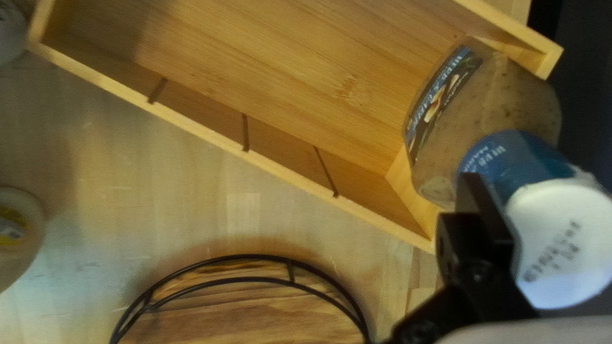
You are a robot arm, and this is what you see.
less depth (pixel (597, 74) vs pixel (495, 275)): pixel (495, 275)
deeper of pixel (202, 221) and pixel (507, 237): pixel (202, 221)
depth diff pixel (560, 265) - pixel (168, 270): -12.1 inches
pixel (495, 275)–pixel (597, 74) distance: 21.2 inches
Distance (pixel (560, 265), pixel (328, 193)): 7.5 inches
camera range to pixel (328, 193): 12.6 inches
